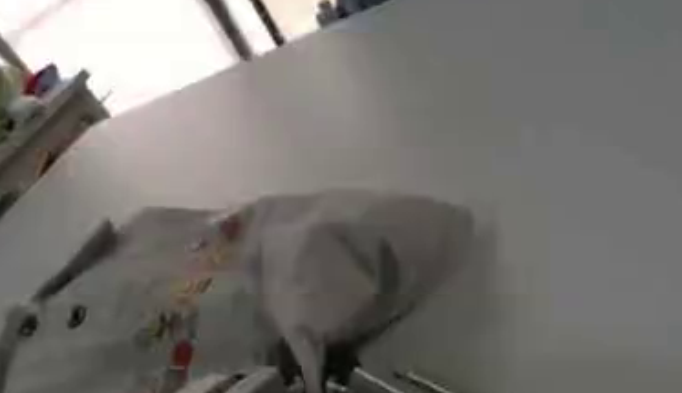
Say which is more distant from the camera: the spot at pixel <364, 278> or the spot at pixel <64, 88>.
Answer: The spot at pixel <64, 88>.
What distance is the spot at pixel <125, 75> from the camera at? Round it.
Answer: Approximately 105 inches.
What's the camera depth reading for the spot at pixel <509, 291>? Round it.
Answer: Approximately 9 inches.
